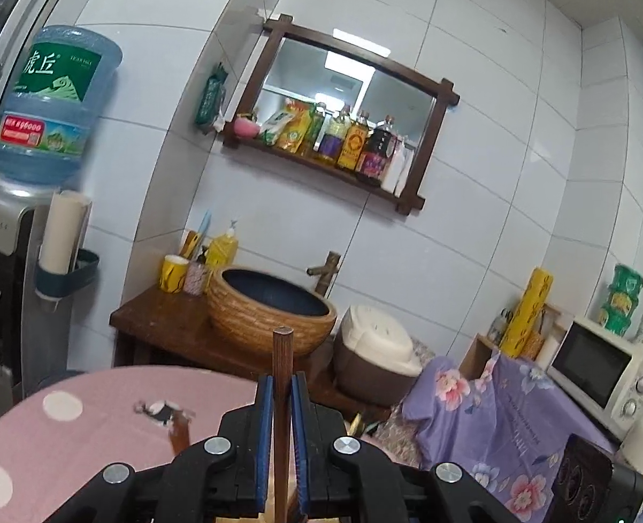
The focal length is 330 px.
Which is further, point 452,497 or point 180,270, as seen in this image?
point 180,270

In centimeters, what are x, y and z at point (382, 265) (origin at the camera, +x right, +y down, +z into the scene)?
(22.8, 1.4, 122.2)

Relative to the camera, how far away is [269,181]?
1135 millimetres

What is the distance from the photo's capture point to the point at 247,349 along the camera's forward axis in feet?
2.667

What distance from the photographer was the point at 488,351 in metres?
1.215

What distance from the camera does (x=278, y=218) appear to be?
1158mm

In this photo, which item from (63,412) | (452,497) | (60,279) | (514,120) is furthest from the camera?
(514,120)

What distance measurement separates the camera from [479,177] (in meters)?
1.193

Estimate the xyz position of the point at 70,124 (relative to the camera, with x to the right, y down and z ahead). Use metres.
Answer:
(-0.535, -0.326, 0.523)

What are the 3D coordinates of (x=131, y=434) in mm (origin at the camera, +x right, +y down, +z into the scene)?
(-285, 260, 388)

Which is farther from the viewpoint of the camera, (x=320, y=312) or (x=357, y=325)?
(x=320, y=312)

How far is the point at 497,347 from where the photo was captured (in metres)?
1.174

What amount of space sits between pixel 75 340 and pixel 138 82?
771 millimetres

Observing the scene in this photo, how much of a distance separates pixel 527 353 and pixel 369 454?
1.326 metres

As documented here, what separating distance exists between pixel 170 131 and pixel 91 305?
52.8cm

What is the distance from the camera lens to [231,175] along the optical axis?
1.119m

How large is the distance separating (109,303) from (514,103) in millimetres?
1702

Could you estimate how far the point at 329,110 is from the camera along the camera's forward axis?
41.52 inches

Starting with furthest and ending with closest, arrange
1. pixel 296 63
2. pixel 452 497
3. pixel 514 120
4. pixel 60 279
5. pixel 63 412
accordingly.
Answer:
pixel 514 120 → pixel 296 63 → pixel 60 279 → pixel 63 412 → pixel 452 497

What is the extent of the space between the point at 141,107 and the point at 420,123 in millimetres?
953

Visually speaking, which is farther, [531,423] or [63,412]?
[531,423]

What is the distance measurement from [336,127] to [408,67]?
434mm

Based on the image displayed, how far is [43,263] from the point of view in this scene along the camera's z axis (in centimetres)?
51.2
